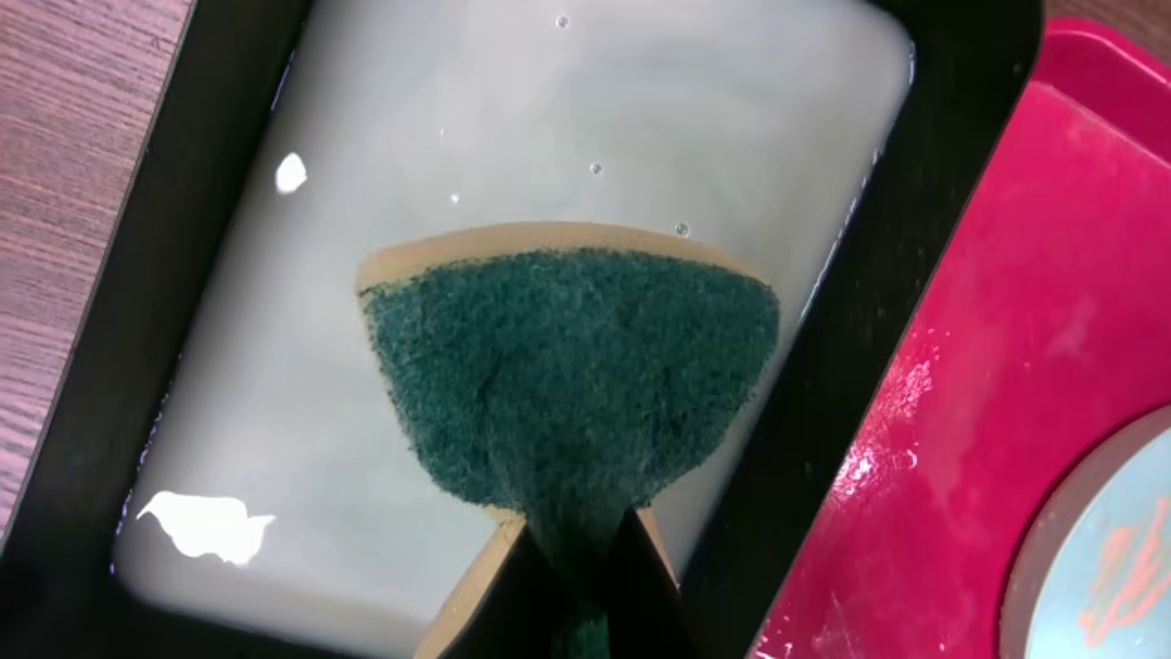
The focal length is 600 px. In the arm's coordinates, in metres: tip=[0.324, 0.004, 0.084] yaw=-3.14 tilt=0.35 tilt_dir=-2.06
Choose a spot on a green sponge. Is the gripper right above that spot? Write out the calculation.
Green sponge: at (569, 368)
Going straight down, the gripper lands at: (531, 394)
Offset right in the picture ≈ -0.002 m
Offset up in the picture ≈ 0.029 m
Picture right, in the arm's axes = (cos(yaw), sin(yaw)) = (cos(-3.14), sin(-3.14)) = (-1.000, -0.002)
Picture up, in the arm's axes = (-sin(yaw), cos(yaw)) = (0.002, -1.000)
Move = offset right * picture right + offset up * picture up = -0.002 * (-1.000, -0.002) + 0.029 * (0.002, -1.000) = (0.002, -0.029) m
New position = tip + move = (0.324, 0.004) + (0.002, -0.029) = (0.326, -0.025) m
Length of the move = sqrt(0.002^2 + (-0.029)^2) = 0.029 m
Lined up (within 0.02 m)? 0.029 >= 0.02, so no
